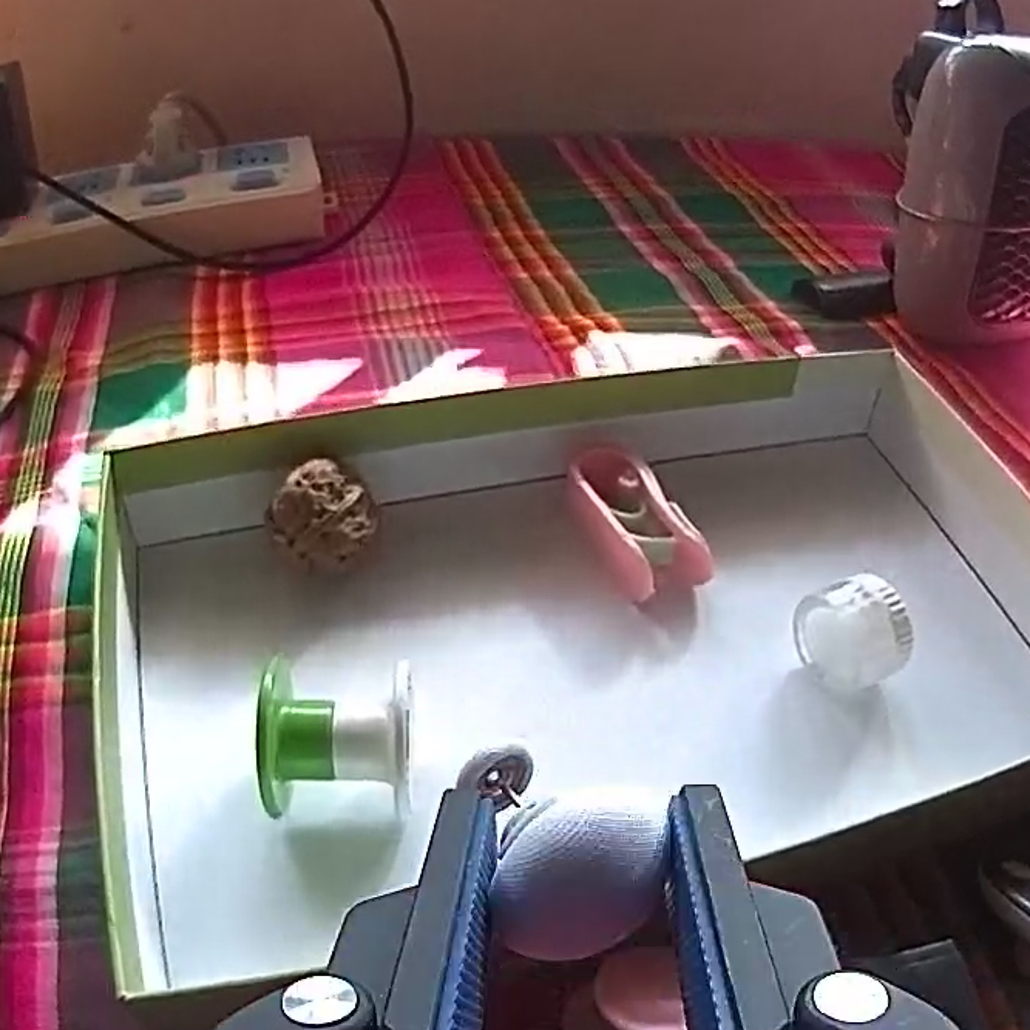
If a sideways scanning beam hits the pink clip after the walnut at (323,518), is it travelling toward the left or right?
right
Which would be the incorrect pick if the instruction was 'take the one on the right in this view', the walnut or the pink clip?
the walnut
